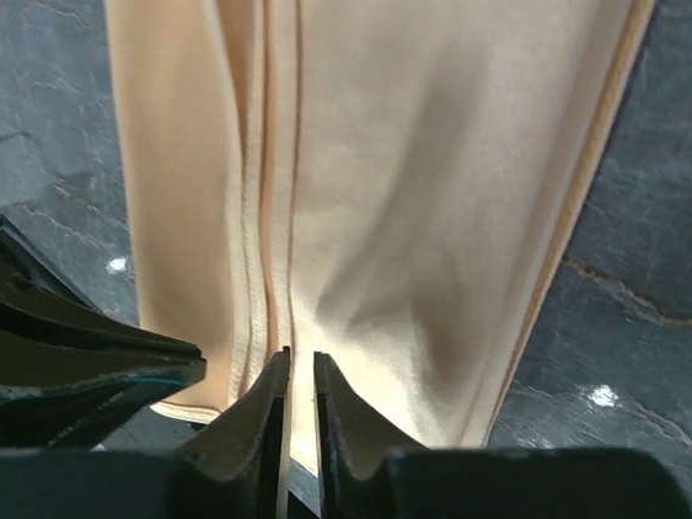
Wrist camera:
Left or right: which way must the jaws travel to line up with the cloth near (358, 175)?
right
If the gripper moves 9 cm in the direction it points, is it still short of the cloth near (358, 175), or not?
no
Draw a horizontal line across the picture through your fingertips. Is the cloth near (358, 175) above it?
yes
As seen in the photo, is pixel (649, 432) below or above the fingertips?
below
